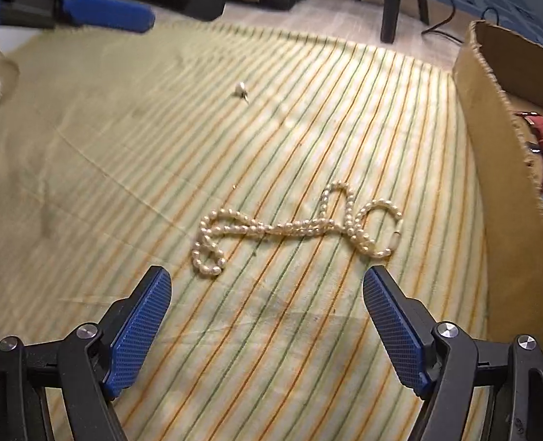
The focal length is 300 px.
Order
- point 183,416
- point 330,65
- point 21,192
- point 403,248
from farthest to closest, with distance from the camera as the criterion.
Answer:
point 330,65 → point 21,192 → point 403,248 → point 183,416

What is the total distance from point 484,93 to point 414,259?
11.5 cm

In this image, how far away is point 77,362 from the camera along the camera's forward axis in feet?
0.198

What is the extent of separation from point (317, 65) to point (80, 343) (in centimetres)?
24.8

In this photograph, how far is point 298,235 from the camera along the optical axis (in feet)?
0.498

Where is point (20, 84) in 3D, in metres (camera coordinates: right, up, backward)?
(-0.315, 0.160, -0.250)

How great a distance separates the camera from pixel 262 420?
0.362ft

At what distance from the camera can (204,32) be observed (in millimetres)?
268

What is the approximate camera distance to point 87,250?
15.2 cm

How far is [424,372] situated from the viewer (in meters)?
0.066

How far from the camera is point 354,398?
113 mm

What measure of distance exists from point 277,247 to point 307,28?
0.806 ft

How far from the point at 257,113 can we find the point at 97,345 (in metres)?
0.174

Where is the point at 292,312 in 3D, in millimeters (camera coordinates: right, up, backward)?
(10, -43, -134)

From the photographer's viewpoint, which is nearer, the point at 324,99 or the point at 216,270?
the point at 216,270

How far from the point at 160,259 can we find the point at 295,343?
0.258 ft

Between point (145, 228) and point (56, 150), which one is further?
point (56, 150)

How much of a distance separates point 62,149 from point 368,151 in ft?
0.745

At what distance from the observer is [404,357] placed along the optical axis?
78 mm

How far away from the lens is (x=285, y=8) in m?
0.302

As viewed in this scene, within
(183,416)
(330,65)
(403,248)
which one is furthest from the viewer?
(330,65)

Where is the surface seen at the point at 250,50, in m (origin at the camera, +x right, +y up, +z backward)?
(-0.019, 0.155, -0.244)

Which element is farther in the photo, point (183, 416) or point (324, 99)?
point (324, 99)
